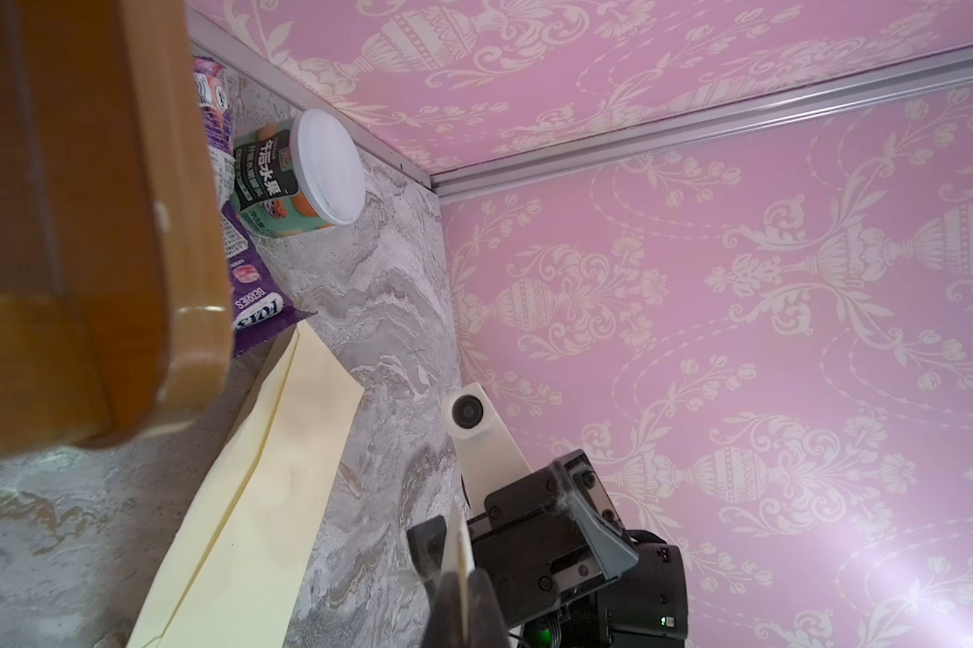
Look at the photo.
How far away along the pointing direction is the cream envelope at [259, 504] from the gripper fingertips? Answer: Roughly 14.5 centimeters.
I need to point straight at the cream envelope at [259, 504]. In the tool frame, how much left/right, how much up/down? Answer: 13.6 centimeters left, then 12.3 centimeters down.
